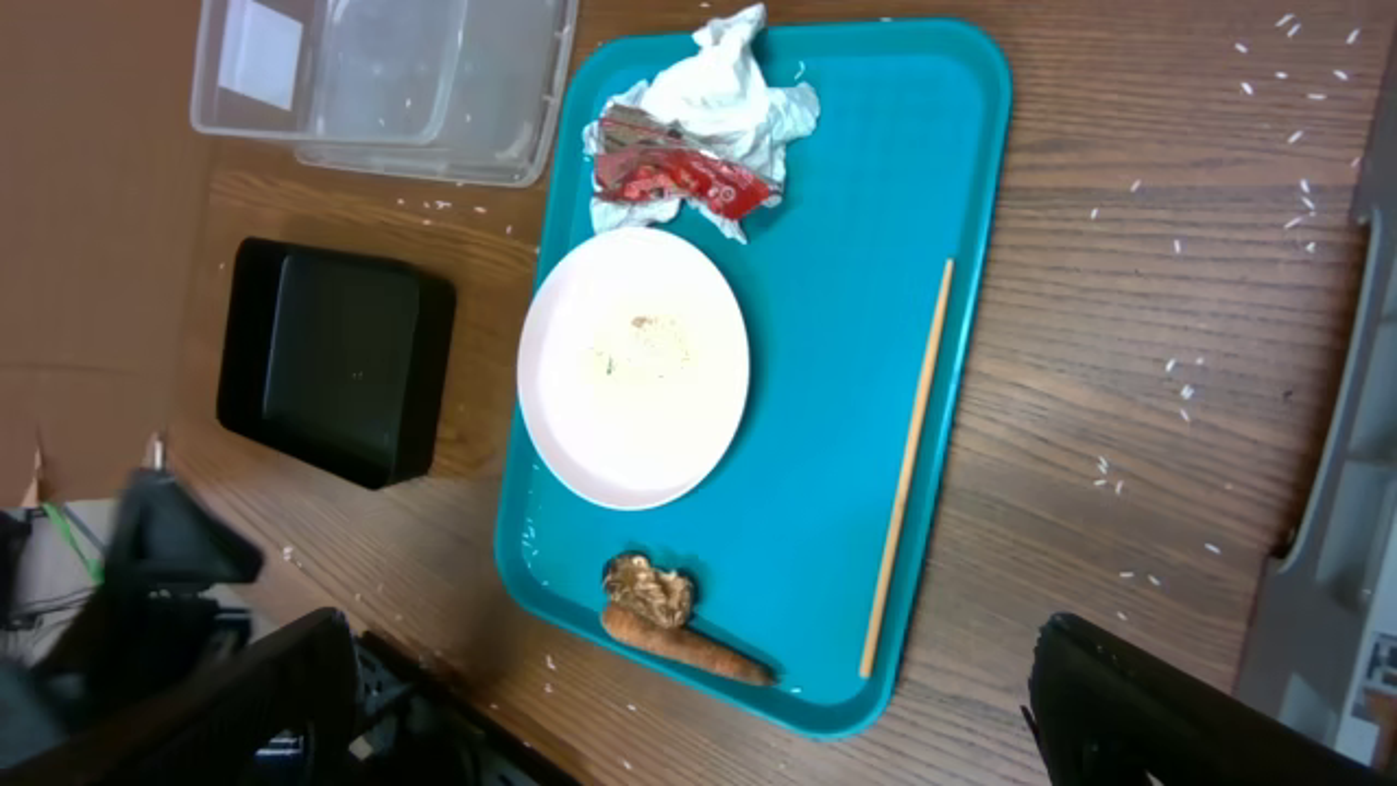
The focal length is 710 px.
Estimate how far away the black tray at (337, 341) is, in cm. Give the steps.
Actual size ≈ 19.4 cm
Opposite edges: (316, 466), (350, 254)
Size in pixels = √((350 - 316)² + (466 - 254)²) = 215 px
Depth = focal length · actual size / size in pixels = 710 · 19.4 / 215 = 64.1 cm
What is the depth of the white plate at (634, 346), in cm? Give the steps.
Actual size ≈ 18.5 cm
Opposite edges: (633, 230), (633, 509)
Size in pixels = 509 - 230 = 279 px
Depth = focal length · actual size / size in pixels = 710 · 18.5 / 279 = 47.1 cm
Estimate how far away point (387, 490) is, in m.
0.612
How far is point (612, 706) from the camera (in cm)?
49.0
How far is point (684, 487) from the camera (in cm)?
45.2
